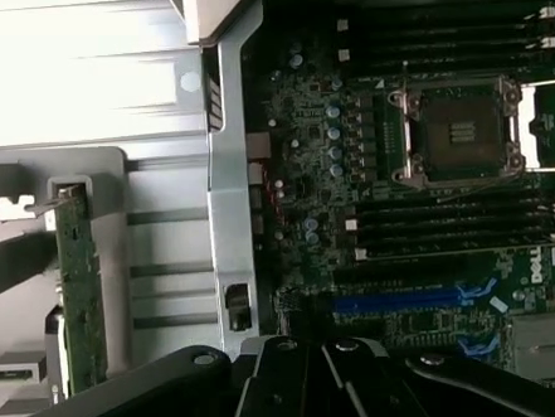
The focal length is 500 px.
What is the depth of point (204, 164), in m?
0.37
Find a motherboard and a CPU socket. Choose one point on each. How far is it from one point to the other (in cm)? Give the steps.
Motherboard: pixel (453, 163), depth: about 35.3 cm
CPU socket: pixel (459, 124), depth: about 35.3 cm
Gap in the image plane: about 2.8 cm
Depth gap = 35.3 - 35.3 = 0.0 cm
Distance = sqrt(gap in the image plane^2 + depth gap^2) = sqrt(2.8^2 + 0.0^2) = 2.8 cm
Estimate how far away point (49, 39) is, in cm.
36.7
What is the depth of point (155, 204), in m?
0.37
